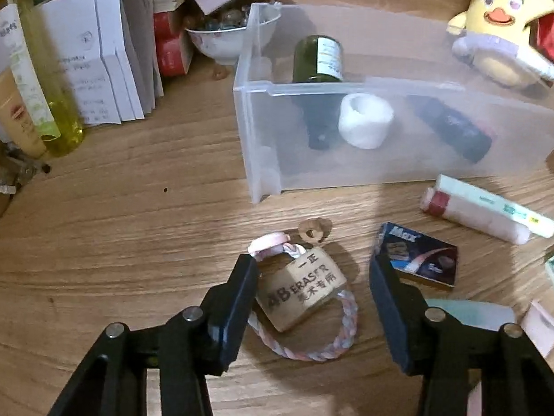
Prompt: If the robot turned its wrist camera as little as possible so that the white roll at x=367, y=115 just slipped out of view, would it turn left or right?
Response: left

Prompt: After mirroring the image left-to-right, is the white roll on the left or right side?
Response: left

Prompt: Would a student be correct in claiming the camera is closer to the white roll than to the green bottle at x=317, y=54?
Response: yes

